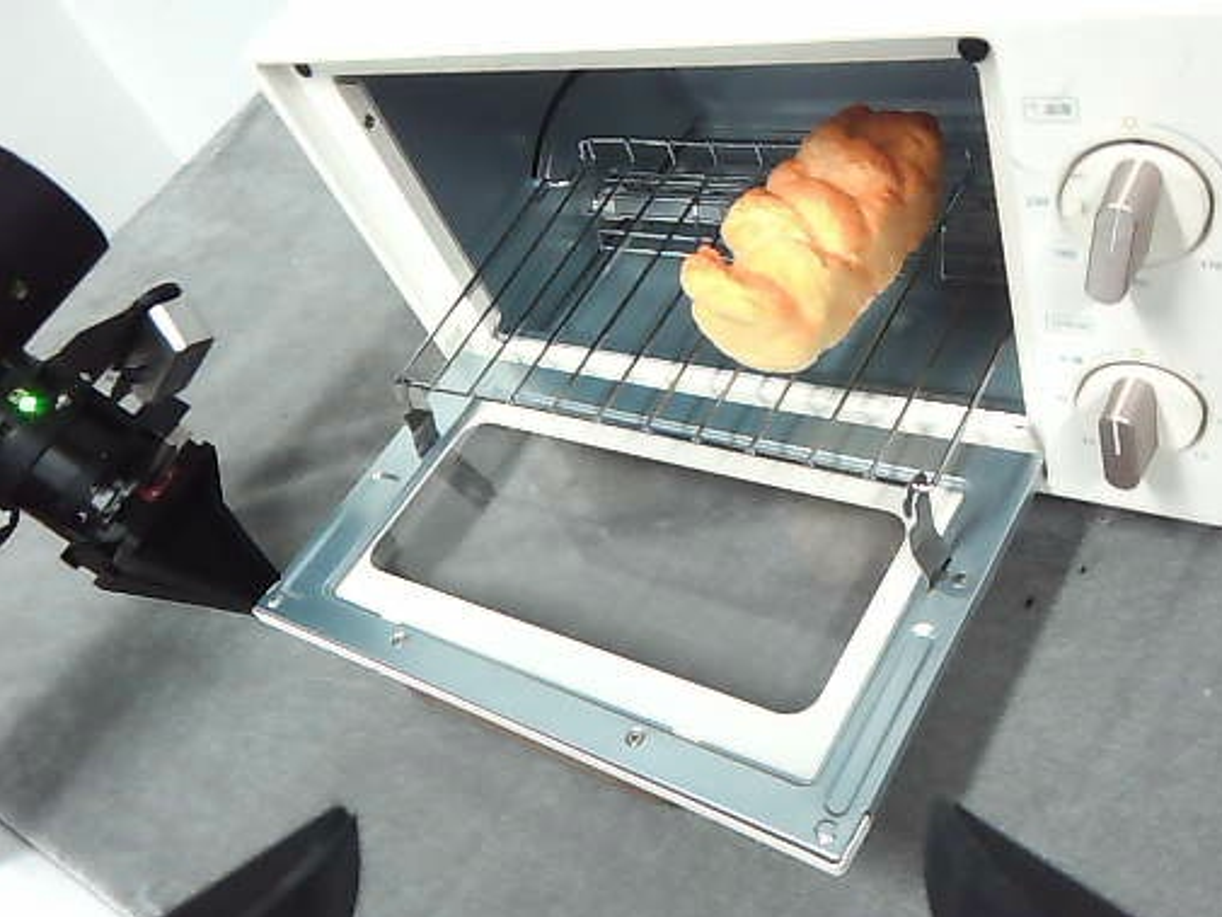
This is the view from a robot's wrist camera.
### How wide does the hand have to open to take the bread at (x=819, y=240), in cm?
5.4 centimetres

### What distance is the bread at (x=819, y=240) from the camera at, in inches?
14.4 inches

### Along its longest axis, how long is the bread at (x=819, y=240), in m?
0.107 metres

